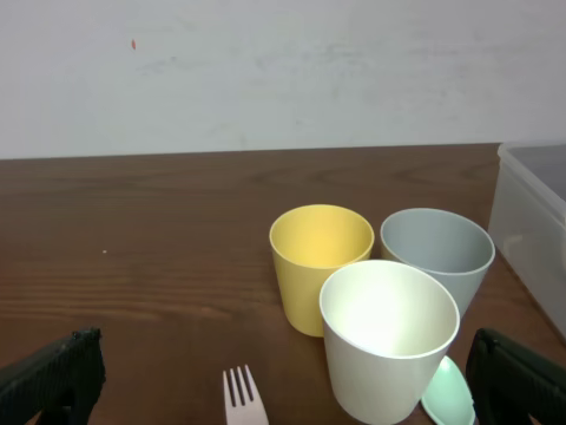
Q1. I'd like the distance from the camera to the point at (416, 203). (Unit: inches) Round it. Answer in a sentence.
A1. From the viewpoint of this photo, the point at (416, 203) is 18 inches away.

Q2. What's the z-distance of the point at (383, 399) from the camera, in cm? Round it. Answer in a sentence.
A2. From the viewpoint of this photo, the point at (383, 399) is 21 centimeters away.

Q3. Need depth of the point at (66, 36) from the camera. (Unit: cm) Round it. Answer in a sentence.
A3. The camera sees the point at (66, 36) at a depth of 51 centimeters.

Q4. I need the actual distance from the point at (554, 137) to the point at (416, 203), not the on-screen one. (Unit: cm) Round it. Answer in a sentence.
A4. As the crow flies, the point at (554, 137) to the point at (416, 203) is 31 centimeters.

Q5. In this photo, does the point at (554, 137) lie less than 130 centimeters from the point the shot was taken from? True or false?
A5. True.

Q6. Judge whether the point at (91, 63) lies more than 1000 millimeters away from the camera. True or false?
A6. False.

